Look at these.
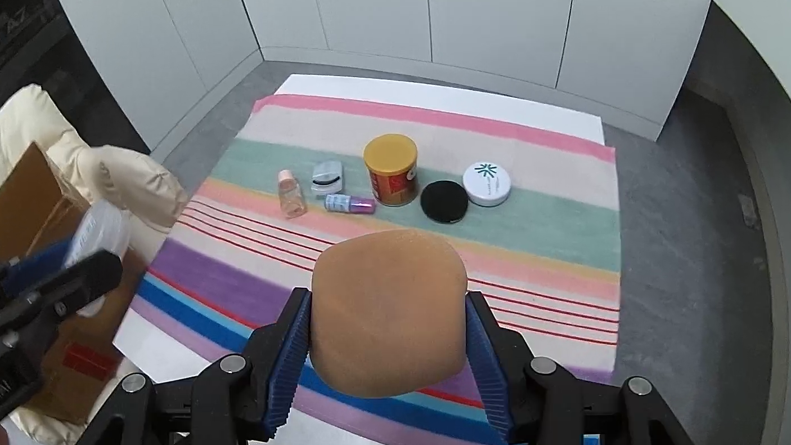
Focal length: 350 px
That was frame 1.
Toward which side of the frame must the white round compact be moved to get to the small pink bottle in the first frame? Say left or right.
left

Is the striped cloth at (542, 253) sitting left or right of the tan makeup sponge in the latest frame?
right

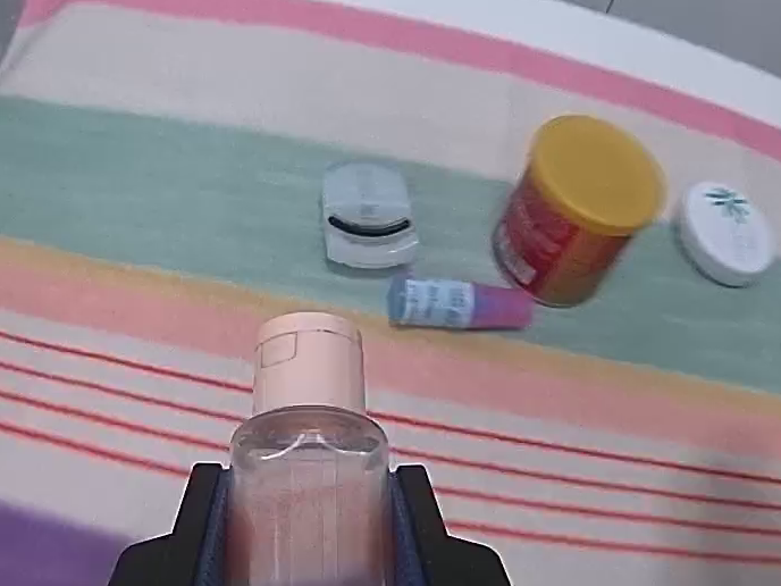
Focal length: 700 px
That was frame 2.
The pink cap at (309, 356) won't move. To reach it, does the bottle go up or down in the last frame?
up

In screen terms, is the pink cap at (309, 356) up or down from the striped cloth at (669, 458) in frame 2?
up

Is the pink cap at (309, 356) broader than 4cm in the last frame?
No

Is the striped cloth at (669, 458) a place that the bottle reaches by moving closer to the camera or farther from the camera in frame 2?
farther

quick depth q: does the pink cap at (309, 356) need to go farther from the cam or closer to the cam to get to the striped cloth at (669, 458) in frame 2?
farther

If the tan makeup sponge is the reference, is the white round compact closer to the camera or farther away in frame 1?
farther

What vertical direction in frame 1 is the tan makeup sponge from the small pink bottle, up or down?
down

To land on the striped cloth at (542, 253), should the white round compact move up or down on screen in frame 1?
down

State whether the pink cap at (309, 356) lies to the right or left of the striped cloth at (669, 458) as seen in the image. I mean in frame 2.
left

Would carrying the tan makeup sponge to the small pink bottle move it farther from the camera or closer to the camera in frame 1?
farther

